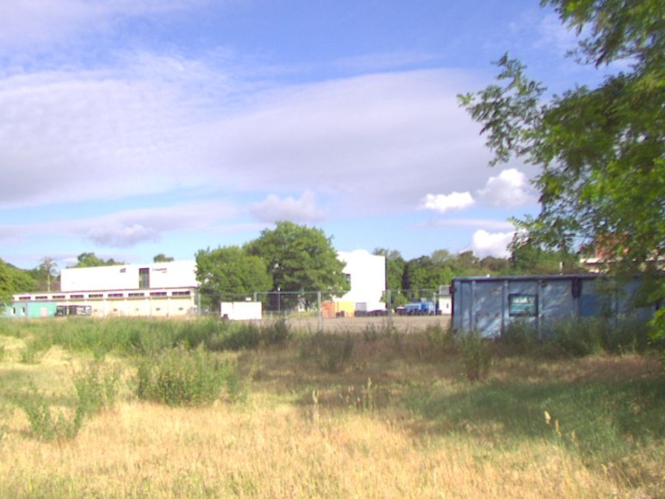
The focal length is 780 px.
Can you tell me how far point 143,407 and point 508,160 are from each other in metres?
5.70

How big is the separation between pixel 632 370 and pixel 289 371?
6.96 meters

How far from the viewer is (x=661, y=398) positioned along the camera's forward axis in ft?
28.9

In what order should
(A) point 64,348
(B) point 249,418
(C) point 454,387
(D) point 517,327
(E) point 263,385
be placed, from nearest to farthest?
(B) point 249,418, (C) point 454,387, (E) point 263,385, (D) point 517,327, (A) point 64,348

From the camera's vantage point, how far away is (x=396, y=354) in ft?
54.9

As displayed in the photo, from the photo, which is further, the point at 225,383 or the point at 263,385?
the point at 263,385

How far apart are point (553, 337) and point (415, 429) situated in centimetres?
830

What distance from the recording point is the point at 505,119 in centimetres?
890

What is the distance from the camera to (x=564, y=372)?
40.3 ft

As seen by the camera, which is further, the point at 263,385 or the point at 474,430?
the point at 263,385

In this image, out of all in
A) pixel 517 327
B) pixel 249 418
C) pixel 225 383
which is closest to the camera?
pixel 249 418

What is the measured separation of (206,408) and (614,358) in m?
7.43

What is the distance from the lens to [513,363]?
15283 millimetres

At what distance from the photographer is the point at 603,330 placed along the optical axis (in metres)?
14.2

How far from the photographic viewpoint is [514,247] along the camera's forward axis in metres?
7.41

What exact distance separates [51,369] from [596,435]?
45.6 ft

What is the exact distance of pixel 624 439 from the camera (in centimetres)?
692

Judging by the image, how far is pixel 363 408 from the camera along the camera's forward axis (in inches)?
391

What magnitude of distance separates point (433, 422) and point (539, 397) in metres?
1.79

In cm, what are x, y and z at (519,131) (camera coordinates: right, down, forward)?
(208, -128, 910)

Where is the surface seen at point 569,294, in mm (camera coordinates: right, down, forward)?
(5039, 962, 17276)

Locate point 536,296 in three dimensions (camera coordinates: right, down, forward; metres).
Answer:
(4.45, 1.04, 17.57)

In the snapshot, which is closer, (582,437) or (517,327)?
(582,437)
